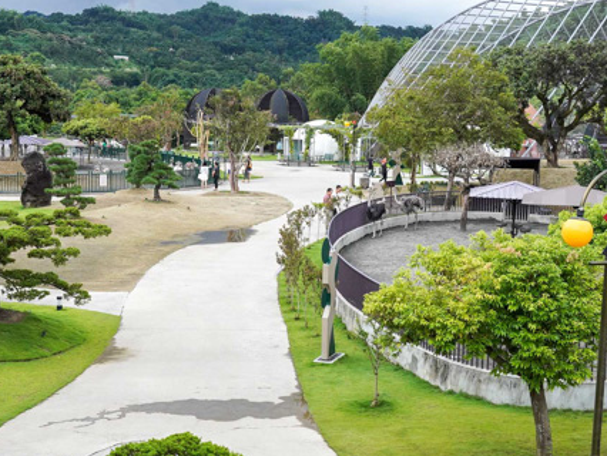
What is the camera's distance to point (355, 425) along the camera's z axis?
16.4 meters

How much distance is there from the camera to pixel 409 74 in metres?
66.6

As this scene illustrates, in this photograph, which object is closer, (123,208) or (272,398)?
(272,398)

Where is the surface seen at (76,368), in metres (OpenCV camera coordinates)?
(-4.68, 2.89, 19.51)

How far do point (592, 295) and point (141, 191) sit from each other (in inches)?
1510

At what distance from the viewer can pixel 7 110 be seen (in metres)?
55.8

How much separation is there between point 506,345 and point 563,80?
3615cm

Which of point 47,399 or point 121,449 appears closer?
point 121,449

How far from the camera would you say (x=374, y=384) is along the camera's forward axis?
18.7 m

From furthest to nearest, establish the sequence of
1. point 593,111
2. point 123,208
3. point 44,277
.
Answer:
1. point 593,111
2. point 123,208
3. point 44,277

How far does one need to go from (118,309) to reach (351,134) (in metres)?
42.6

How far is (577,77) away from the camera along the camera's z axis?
4754 centimetres

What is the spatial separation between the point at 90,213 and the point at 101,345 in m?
19.6

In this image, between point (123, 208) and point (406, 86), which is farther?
point (406, 86)

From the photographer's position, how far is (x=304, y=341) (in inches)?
873

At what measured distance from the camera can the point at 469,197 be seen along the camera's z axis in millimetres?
39206

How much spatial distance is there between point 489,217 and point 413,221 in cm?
350

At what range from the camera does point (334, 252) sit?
23.8 meters

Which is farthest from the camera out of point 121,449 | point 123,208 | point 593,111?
point 593,111

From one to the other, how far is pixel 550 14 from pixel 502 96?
62.5 feet

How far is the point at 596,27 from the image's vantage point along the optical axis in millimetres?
58613

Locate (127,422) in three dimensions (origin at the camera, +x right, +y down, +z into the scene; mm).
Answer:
(-2954, 3265, 15899)

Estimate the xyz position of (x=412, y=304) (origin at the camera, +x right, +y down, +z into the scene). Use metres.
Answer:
(1.64, 1.15, 14.40)
